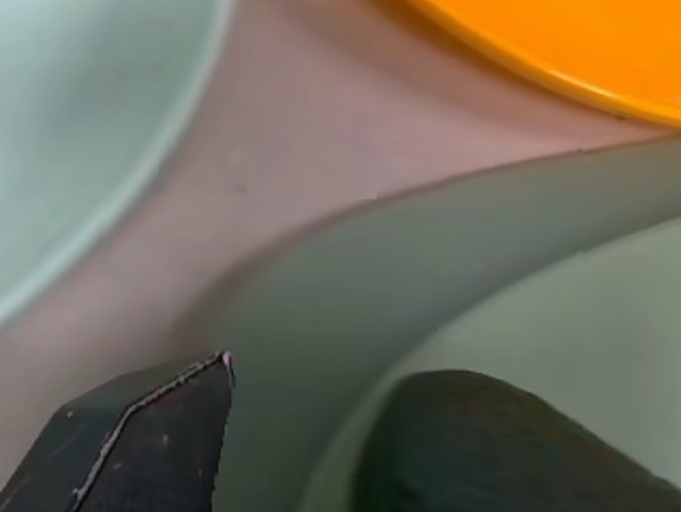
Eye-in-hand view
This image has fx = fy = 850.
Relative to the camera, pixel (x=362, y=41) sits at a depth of 0.171 metres.
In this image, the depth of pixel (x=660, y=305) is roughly 0.153 metres.
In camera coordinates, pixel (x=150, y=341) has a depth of 0.141 metres.
